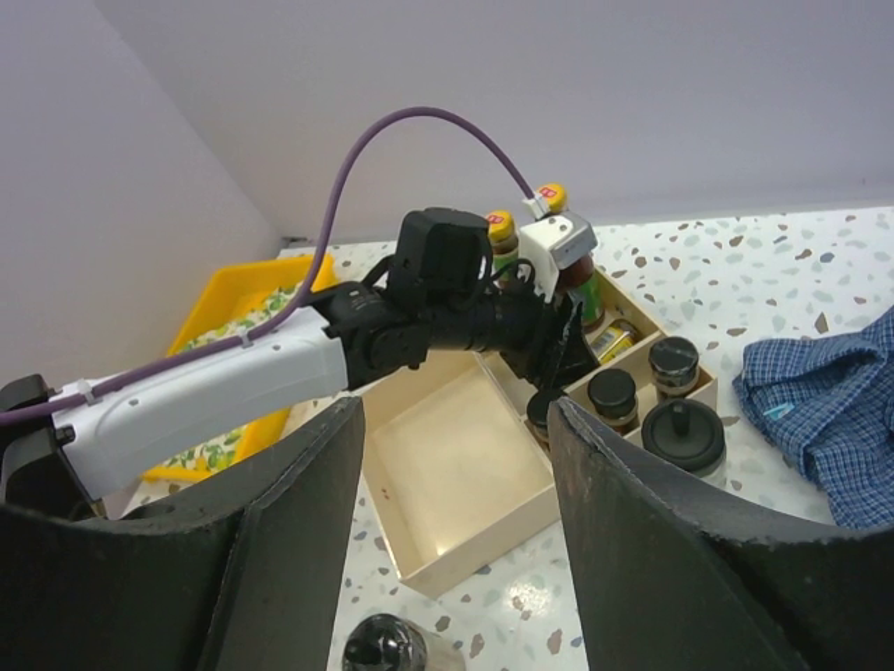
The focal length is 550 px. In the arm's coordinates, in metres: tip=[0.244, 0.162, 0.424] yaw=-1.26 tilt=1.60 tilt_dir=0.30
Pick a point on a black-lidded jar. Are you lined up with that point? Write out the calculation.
Black-lidded jar: pixel (612, 387)
Going straight down, the gripper lands: below the image
Gap right in the image: about 0.027 m
Gap up in the image: about 0.204 m
Image right, in the arm's axes = (cos(yaw), sin(yaw)) = (cos(-1.26), sin(-1.26)) = (0.306, -0.952)
Image up, in the arm's axes = (-sin(yaw), cos(yaw)) = (0.952, 0.306)
Move = gap right * image right + gap up * image up = 0.027 * (0.306, -0.952) + 0.204 * (0.952, 0.306) = (0.202, 0.037) m
Goal = tip + move = (0.244, 0.162) + (0.202, 0.037) = (0.446, 0.199) m
Length of the move = sqrt(0.202^2 + 0.037^2) = 0.205 m
Lined up (within 0.02 m)? 0.205 >= 0.02, so no
